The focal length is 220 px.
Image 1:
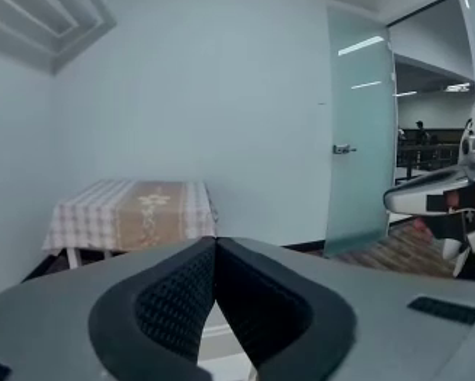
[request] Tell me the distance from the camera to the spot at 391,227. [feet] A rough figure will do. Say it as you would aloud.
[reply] Eight feet.
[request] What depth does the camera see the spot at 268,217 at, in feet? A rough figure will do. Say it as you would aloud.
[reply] Six feet.
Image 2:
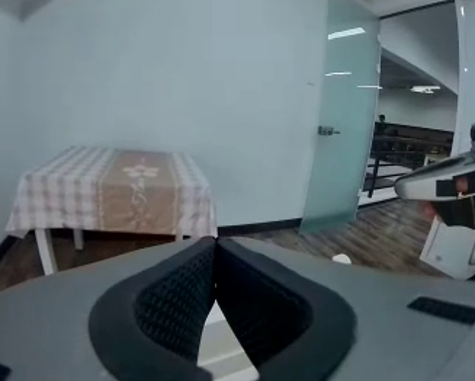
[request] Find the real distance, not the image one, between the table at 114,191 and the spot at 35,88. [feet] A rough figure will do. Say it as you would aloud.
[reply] Three feet.
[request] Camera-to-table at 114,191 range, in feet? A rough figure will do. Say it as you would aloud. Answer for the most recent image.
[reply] Three feet.
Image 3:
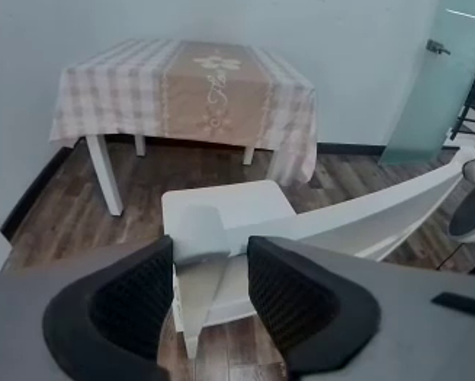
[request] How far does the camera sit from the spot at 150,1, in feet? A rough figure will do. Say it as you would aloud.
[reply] Three feet.
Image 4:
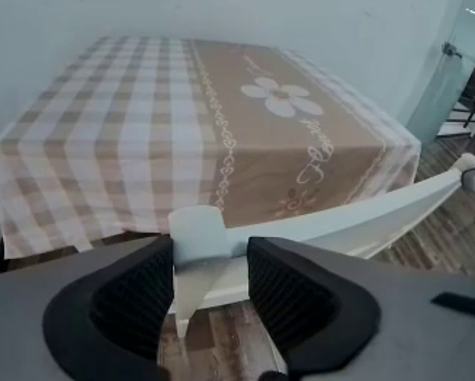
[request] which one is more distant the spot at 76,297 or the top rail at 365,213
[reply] The top rail at 365,213.
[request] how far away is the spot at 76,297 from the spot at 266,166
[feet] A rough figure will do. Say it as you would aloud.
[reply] One foot.
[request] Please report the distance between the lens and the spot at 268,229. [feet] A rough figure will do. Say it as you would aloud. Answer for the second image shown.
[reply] Seven feet.
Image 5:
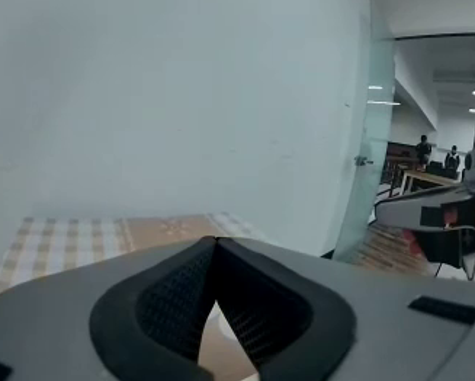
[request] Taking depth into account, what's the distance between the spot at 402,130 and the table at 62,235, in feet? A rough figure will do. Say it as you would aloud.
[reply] Nineteen feet.
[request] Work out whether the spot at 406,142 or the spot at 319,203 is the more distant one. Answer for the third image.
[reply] The spot at 406,142.
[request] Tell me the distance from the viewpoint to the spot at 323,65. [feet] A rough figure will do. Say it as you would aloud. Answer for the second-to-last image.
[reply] Three feet.
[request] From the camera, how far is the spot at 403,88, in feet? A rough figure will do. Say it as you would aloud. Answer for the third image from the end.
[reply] Five feet.
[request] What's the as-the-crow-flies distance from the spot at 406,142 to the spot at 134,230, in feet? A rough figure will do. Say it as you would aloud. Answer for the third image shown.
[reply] Seven feet.
